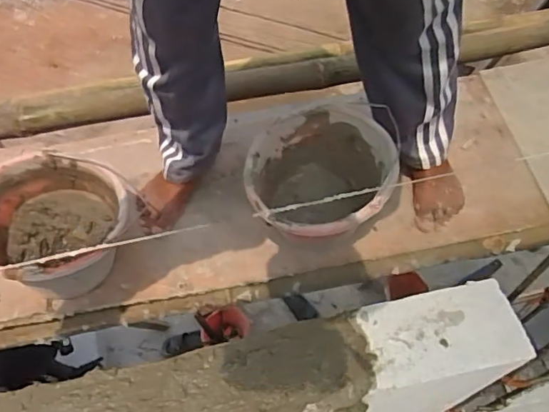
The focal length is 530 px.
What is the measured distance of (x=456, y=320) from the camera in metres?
0.448

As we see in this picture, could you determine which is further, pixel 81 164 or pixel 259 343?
pixel 81 164

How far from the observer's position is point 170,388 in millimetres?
430

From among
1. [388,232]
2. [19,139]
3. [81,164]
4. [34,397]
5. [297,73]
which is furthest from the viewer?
[297,73]

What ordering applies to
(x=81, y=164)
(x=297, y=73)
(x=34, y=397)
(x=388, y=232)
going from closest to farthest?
(x=34, y=397)
(x=81, y=164)
(x=388, y=232)
(x=297, y=73)

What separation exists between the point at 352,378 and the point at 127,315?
0.617m

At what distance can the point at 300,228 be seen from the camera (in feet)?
2.644

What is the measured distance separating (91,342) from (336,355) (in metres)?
2.562

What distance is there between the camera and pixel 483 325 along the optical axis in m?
0.442

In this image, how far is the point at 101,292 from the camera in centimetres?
90.7

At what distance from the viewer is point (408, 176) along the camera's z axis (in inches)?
39.94

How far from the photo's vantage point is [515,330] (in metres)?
0.440

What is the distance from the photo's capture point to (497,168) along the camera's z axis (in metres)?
1.079

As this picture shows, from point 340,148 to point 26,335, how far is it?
25.96 inches

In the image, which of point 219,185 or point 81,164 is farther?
point 219,185

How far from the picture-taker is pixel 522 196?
3.424 feet

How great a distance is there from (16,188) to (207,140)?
1.096ft

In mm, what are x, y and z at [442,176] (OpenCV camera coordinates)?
(326, -56, 1031)

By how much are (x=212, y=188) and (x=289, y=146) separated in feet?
0.579

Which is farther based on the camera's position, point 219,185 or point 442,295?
point 219,185

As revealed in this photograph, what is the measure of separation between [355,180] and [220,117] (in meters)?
0.288

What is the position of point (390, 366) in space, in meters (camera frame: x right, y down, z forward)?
(0.095, 0.133, 0.427)

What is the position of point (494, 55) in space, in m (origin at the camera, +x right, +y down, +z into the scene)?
(0.552, -0.375, 1.361)
